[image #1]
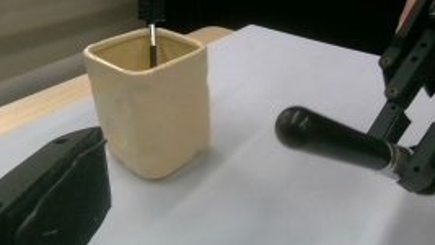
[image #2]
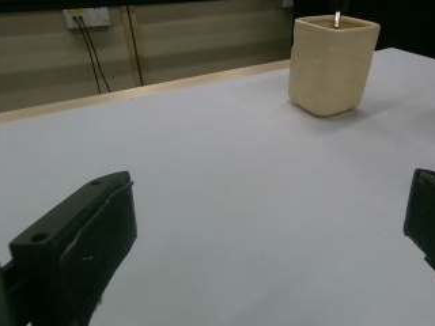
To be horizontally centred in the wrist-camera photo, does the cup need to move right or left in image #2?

left

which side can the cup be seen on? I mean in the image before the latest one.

left

